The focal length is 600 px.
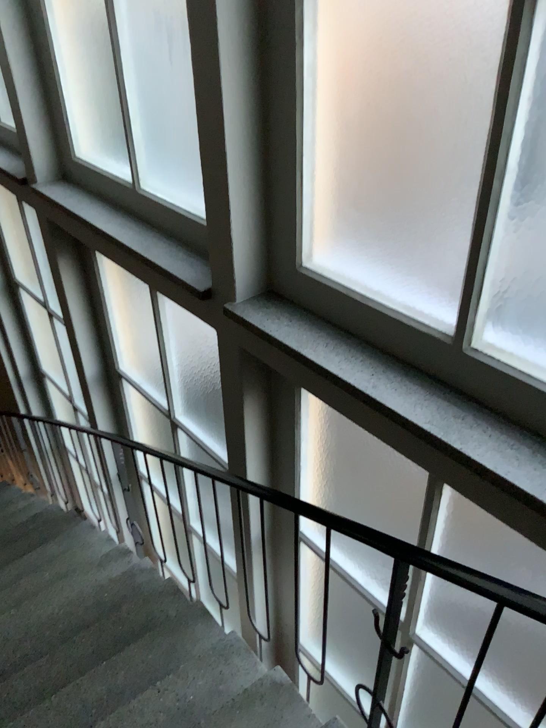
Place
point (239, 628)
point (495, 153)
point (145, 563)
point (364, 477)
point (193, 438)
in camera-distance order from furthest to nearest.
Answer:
point (145, 563) > point (193, 438) > point (239, 628) > point (364, 477) > point (495, 153)

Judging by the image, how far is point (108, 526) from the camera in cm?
396

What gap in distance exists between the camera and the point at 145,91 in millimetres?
2295

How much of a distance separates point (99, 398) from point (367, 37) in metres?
2.95

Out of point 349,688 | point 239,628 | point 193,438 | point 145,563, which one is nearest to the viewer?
point 349,688

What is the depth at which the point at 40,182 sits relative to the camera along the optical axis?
10.4ft

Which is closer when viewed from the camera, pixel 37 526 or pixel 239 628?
pixel 239 628

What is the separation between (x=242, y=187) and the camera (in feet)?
5.98

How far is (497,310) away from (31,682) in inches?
97.6

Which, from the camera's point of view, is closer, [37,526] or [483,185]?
[483,185]

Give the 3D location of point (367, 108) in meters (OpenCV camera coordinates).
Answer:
(0.24, -0.62, 1.51)

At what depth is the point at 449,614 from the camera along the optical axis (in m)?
2.10

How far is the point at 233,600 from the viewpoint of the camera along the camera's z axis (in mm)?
2873

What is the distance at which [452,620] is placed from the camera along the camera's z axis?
2.08m

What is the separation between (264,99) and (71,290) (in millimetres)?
2103

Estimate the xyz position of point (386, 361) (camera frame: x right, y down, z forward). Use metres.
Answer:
(0.32, 0.01, 1.70)

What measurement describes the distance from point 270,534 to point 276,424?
0.66m

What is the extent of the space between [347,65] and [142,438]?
266cm

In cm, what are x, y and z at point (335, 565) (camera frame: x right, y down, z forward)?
(26, 86, 247)

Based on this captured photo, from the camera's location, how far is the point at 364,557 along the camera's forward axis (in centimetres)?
244

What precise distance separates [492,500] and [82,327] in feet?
8.93

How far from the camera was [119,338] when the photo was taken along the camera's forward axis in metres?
3.67

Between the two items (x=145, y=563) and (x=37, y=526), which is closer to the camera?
(x=145, y=563)
